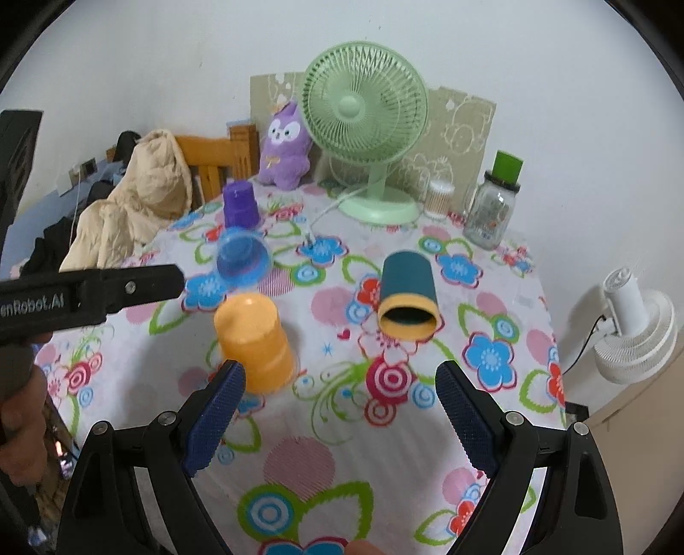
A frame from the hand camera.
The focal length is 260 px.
1. Checking: how far is point (437, 273) from my camera right now?
a. 21.1 centimeters
b. 38.2 centimeters
b. 38.2 centimeters
2. How far into the scene is point (256, 371), counting from the camera?
a. 12.0 centimeters
b. 20.2 centimeters
b. 20.2 centimeters
3. Which would the camera see as farther away: point (422, 502) or point (476, 120)?
a. point (476, 120)
b. point (422, 502)
a. point (476, 120)
4. Let me know the depth of point (466, 323).
a. 50.8 centimeters
b. 31.1 centimeters
b. 31.1 centimeters
5. how far between point (437, 273) and point (422, 502)
a. 14.9 centimeters
b. 7.1 centimeters
c. 65.3 centimeters
d. 31.2 centimeters
d. 31.2 centimeters
